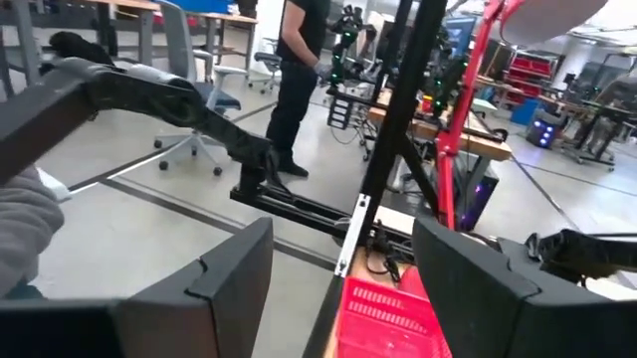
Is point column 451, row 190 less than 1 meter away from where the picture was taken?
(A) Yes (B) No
(A)

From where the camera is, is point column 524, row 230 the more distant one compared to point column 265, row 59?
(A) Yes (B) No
(B)

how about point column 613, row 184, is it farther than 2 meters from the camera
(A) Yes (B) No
(A)

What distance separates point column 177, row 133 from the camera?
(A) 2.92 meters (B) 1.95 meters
(A)

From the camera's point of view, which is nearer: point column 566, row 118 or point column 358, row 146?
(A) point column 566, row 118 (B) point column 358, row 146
(B)

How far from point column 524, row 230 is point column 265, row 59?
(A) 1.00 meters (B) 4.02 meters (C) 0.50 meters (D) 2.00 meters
(B)

